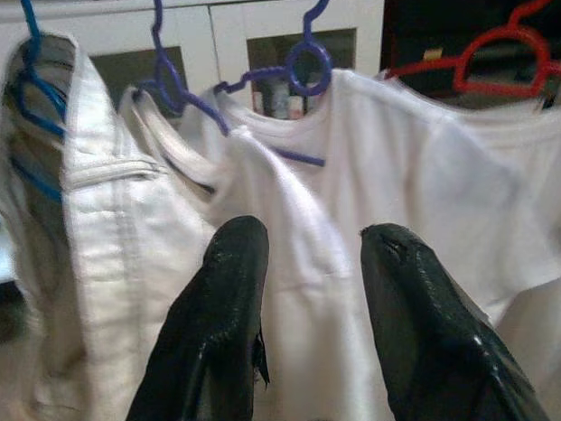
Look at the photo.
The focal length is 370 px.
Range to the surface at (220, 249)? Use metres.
0.078 m
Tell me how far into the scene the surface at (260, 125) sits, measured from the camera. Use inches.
13.6 in
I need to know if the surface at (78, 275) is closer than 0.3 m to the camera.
yes
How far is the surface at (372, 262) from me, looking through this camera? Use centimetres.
8.7 cm
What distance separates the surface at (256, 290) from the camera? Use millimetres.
73 mm
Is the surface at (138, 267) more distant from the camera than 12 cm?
yes
